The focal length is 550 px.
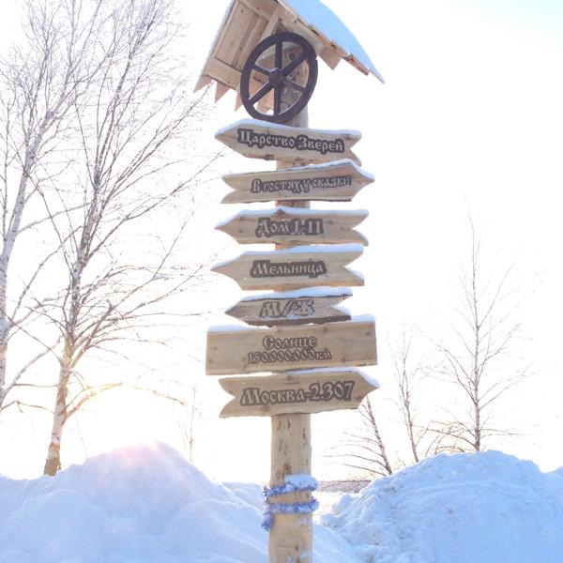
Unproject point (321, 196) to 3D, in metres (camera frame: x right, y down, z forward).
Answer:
(0.34, -0.71, 4.66)

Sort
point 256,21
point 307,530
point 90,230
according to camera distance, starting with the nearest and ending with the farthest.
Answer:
point 307,530
point 256,21
point 90,230

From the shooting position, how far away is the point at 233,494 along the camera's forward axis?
251 inches

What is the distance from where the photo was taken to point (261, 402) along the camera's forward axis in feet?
13.8

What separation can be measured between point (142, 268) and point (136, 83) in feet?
9.01

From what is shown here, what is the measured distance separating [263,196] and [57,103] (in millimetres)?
5273

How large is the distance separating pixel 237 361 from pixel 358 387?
0.95m

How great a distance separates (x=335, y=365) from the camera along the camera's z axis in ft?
14.0

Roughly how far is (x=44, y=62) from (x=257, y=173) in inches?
218

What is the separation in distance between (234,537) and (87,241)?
14.2 ft

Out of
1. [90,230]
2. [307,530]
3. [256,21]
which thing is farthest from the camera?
[90,230]

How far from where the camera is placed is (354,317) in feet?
14.4

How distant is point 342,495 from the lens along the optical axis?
946 centimetres

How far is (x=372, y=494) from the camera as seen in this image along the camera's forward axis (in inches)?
334

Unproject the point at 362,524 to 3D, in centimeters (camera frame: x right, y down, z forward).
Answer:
(116, 346, 791)

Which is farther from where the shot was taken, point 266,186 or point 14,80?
point 14,80

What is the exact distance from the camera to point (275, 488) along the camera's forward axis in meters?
4.21

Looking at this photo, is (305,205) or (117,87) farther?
(117,87)

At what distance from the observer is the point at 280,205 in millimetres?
4746

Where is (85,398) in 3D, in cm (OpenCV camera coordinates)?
(-256, 153, 725)

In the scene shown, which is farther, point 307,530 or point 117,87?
point 117,87

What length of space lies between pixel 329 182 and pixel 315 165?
19 cm

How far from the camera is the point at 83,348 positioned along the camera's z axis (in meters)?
7.36
